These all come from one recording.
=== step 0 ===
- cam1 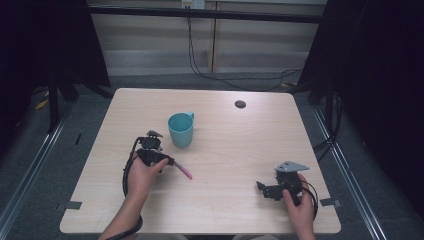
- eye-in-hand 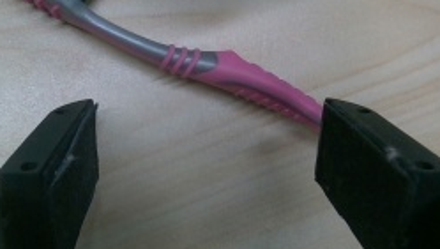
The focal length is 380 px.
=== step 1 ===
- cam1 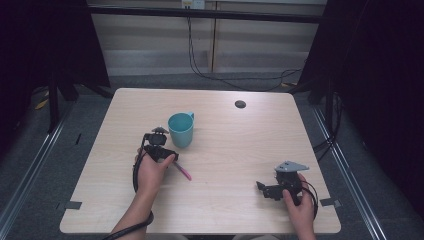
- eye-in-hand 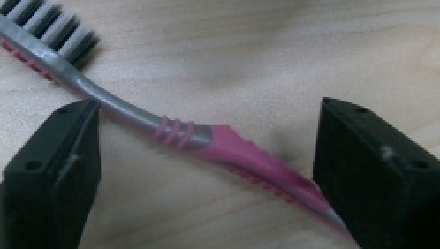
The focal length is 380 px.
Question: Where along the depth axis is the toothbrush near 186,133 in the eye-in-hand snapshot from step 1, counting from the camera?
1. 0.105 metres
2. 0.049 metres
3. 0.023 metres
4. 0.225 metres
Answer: 1. 0.105 metres

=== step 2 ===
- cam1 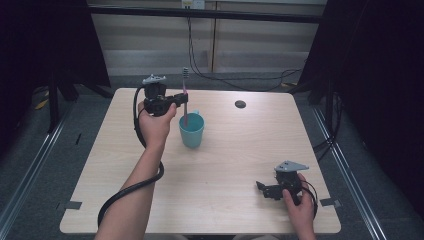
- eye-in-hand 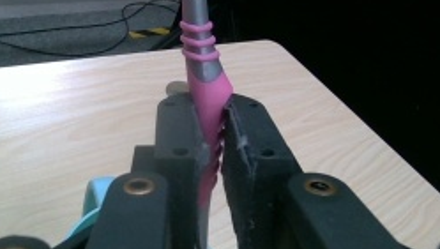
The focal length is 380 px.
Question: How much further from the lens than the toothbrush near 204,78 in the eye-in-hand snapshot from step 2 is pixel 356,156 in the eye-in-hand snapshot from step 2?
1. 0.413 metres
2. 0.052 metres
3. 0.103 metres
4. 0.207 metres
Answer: 1. 0.413 metres

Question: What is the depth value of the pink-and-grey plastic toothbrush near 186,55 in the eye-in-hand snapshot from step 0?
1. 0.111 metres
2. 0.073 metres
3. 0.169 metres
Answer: 1. 0.111 metres

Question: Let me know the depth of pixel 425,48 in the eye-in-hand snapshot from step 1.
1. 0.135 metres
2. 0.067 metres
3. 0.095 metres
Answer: 1. 0.135 metres

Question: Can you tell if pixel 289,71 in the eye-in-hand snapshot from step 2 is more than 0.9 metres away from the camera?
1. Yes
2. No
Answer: 2. No

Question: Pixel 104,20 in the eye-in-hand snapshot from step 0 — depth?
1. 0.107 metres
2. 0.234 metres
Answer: 1. 0.107 metres

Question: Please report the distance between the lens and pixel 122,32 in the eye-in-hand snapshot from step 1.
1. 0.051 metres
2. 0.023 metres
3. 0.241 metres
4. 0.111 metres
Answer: 4. 0.111 metres

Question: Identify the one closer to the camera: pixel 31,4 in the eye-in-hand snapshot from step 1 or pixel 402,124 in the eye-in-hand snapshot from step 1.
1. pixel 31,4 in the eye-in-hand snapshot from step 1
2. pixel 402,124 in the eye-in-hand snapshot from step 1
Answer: 1. pixel 31,4 in the eye-in-hand snapshot from step 1

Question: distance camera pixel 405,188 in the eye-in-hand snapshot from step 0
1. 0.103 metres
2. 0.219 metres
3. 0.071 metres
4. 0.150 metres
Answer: 3. 0.071 metres

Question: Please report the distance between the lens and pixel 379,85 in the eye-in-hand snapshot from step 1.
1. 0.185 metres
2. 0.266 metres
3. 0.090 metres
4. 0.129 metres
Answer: 4. 0.129 metres

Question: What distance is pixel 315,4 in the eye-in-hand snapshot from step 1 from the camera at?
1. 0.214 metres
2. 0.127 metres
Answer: 2. 0.127 metres

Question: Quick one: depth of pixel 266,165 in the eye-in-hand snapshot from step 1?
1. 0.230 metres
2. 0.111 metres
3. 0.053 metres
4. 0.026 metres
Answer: 2. 0.111 metres

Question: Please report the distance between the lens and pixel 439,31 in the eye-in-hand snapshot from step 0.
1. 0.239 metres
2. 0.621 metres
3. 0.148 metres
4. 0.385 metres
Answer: 3. 0.148 metres

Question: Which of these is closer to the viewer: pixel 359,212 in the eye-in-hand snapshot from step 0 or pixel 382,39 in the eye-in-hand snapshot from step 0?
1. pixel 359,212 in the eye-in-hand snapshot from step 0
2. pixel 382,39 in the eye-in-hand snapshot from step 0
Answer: 1. pixel 359,212 in the eye-in-hand snapshot from step 0

